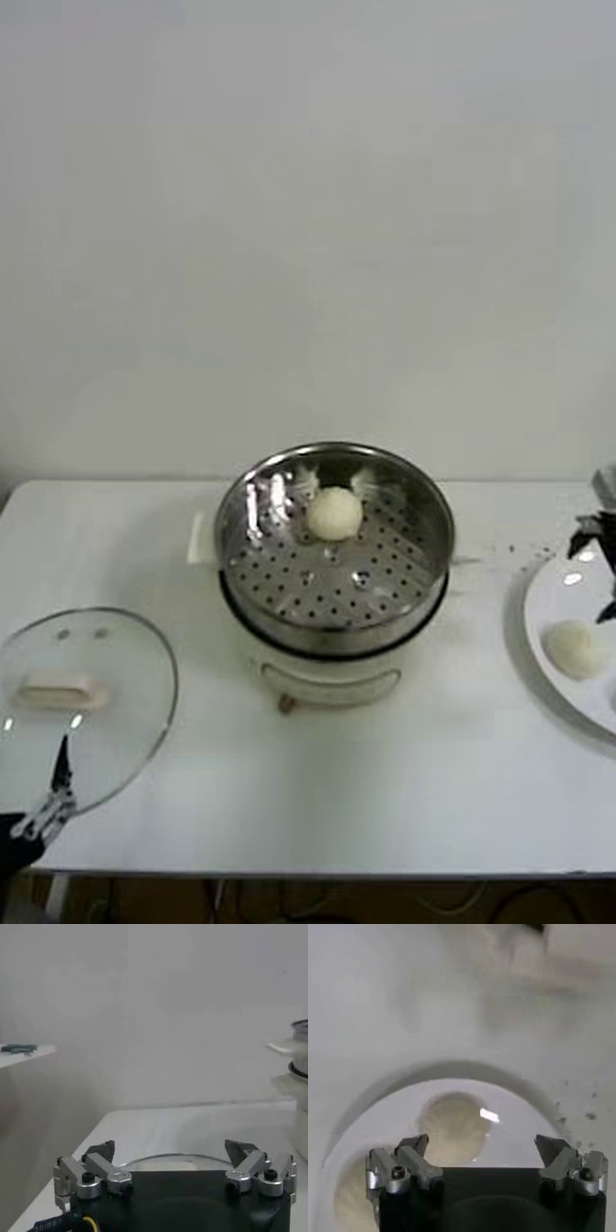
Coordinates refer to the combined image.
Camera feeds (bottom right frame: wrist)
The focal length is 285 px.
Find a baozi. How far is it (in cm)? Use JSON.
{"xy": [454, 1125], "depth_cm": 34.7}
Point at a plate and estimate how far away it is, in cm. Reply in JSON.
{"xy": [366, 1117], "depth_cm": 32.0}
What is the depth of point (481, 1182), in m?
0.153
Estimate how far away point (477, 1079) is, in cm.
35.5
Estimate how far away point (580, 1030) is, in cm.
37.5
